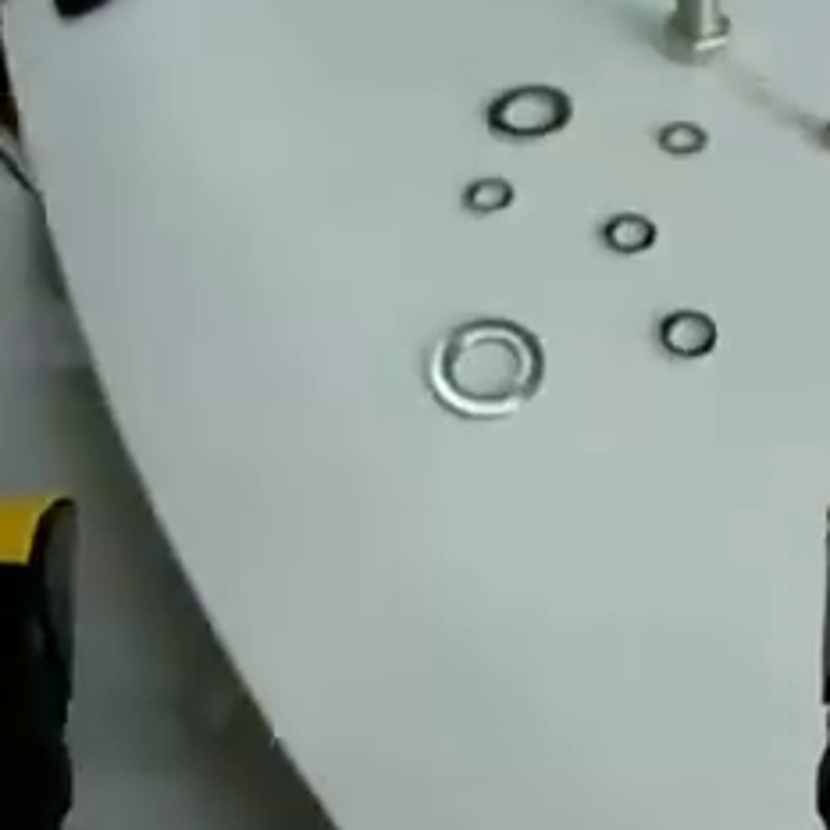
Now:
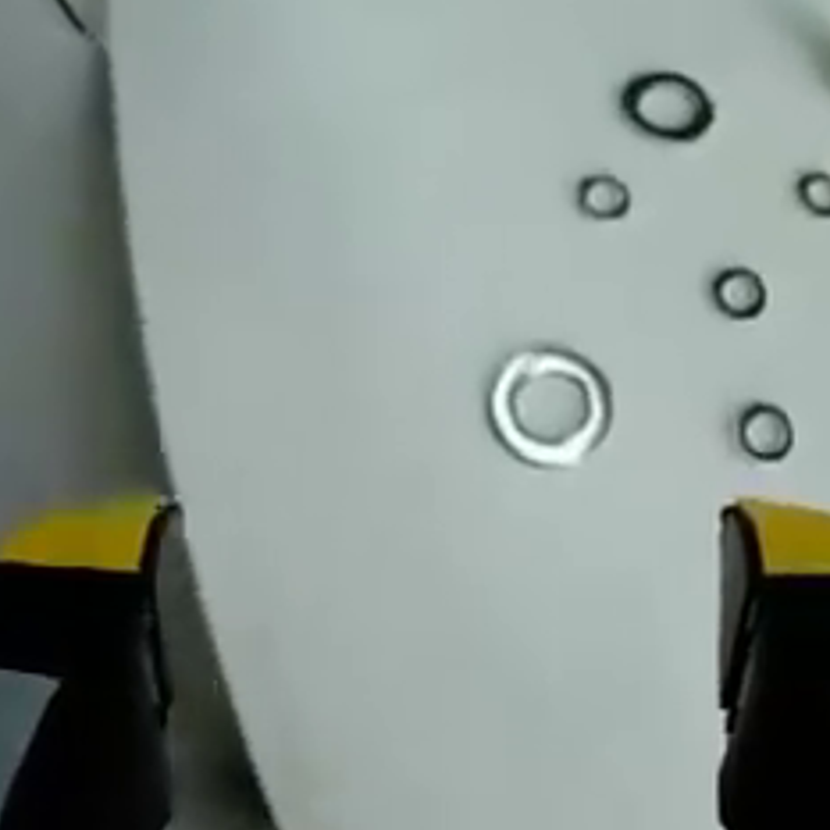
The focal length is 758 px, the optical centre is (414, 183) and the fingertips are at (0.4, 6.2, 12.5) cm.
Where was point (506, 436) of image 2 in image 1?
[449, 401]
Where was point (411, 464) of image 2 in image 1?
[371, 447]
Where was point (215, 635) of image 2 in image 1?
[226, 646]
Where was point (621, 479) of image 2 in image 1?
[564, 414]
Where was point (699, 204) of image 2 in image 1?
[576, 177]
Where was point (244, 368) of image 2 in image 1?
[205, 408]
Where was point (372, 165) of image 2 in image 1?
[285, 221]
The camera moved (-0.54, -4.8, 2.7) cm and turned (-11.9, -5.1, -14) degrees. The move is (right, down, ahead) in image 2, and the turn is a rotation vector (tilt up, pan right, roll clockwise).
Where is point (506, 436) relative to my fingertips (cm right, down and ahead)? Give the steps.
Same point in image 1: (449, 401)
Lens distortion: small
Without the rotation = (449, 401) rotated by (11.9, 5.1, 14) degrees = (481, 250)
Shift in y = 250 - 436 = -186 px
Pixels from centre = 250 - 183 = 67 px
Depth = (focal length × move down - pixels from centre × move ahead) / shift = (758 × (-4.8) - 67 × 2.7) / (-186) = (-3638.4 - 180.9) / (-186) = -3819.3 / (-186) = 20.5 cm
Right of the camera ≈ 2.6 cm
Down from the camera ≈ 7.2 cm
Offset = (right, down, depth) - fingertips = (2.6, 7.2, 20.5) - (0.4, 6.2, 12.5) = (2.2, 1.0, 8.0) cm
Between the fingers? no
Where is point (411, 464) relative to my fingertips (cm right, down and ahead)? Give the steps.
Same point in image 1: (371, 447)
Lens distortion: small
Without the rotation = (371, 447) rotated by (11.9, 5.1, 14) degrees = (398, 272)
Shift in y = 272 - 464 = -192 px
Pixels from centre = 272 - 183 = 89 px
Depth = (focal length × move down - pixels from centre × move ahead) / shift = (758 × (-4.8) - 89 × 2.7) / (-192) = (-3638.4 - 240.3) / (-192) = -3878.7 / (-192) = 20.2 cm
Right of the camera ≈ -0.1 cm
Down from the camera ≈ 7.9 cm
Offset = (right, down, depth) - fingertips = (-0.1, 7.9, 20.2) - (0.4, 6.2, 12.5) = (-0.5, 1.7, 7.7) cm
Between the fingers? no
